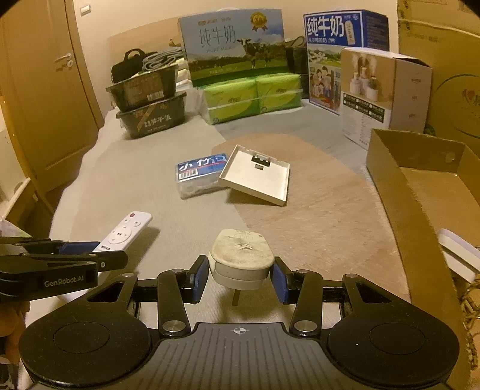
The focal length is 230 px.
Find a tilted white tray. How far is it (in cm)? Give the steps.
Location: (256, 177)
Edge pixels: (226, 163), (288, 185)
Span in the image = sqrt((288 - 226)^2 + (185 - 163)^2) = 66 px
Real span: about 8.8 cm
Distance = focal length * real span / span in the image = 230 * 8.8 / 66 = 30.7 cm
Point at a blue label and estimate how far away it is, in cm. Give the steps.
Location: (205, 165)
Edge pixels: (177, 173), (227, 160)
Span in the image = sqrt((227 - 177)^2 + (173 - 160)^2) = 52 px
Real span: about 7.4 cm
Distance = focal length * real span / span in the image = 230 * 7.4 / 52 = 32.7 cm
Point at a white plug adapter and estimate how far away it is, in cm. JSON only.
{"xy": [241, 258], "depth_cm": 12.7}
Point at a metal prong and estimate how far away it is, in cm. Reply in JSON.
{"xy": [235, 297], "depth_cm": 18.6}
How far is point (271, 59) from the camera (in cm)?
51.0
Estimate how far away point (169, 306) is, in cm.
6.8
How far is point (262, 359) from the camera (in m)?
0.04
